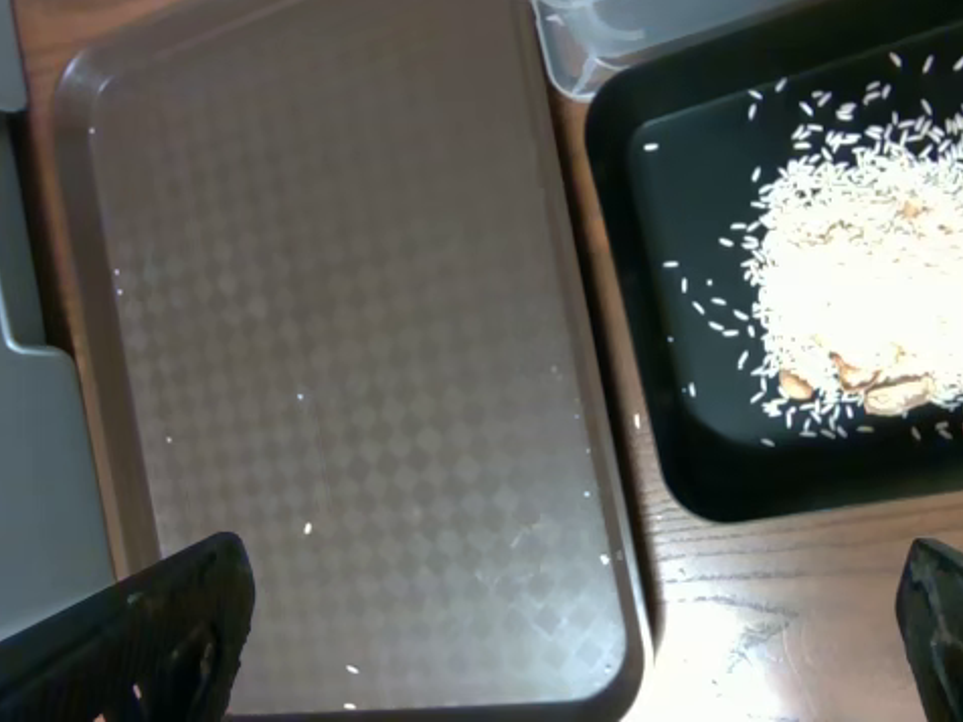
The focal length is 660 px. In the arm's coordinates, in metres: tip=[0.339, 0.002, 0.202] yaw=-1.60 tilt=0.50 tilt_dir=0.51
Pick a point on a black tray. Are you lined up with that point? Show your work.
Black tray: pixel (694, 427)
Where the gripper would land: (694, 429)
Error right in the picture ≈ 0.000 m
Error up in the picture ≈ 0.001 m
Picture right, in the arm's axes = (cos(yaw), sin(yaw)) = (cos(-1.60), sin(-1.60)) = (-0.029, -1.000)
Picture up, in the arm's axes = (-sin(yaw), cos(yaw)) = (1.000, -0.029)
Move = error right * picture right + error up * picture up = 0.000 * (-0.029, -1.000) + 0.001 * (1.000, -0.029) = (0.001, 0.000) m
New position = tip + move = (0.339, 0.002) + (0.001, 0.000) = (0.340, 0.002) m
Length of the move = sqrt(0.001^2 + 0.000^2) = 0.001 m
Lined up (within 0.02 m)? 0.001 < 0.02, so yes
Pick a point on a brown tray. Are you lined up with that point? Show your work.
Brown tray: pixel (332, 298)
Where the gripper would land: (694, 429)
Error right in the picture ≈ -0.188 m
Error up in the picture ≈ 0.063 m
Picture right, in the arm's axes = (cos(yaw), sin(yaw)) = (cos(-1.60), sin(-1.60)) = (-0.029, -1.000)
Picture up, in the arm's axes = (-sin(yaw), cos(yaw)) = (1.000, -0.029)
Move = error right * picture right + error up * picture up = -0.188 * (-0.029, -1.000) + 0.063 * (1.000, -0.029) = (0.068, 0.186) m
New position = tip + move = (0.339, 0.002) + (0.068, 0.186) = (0.407, 0.188) m
Length of the move = sqrt(0.068^2 + 0.186^2) = 0.198 m
Lined up (within 0.02 m)? 0.198 >= 0.02, so no
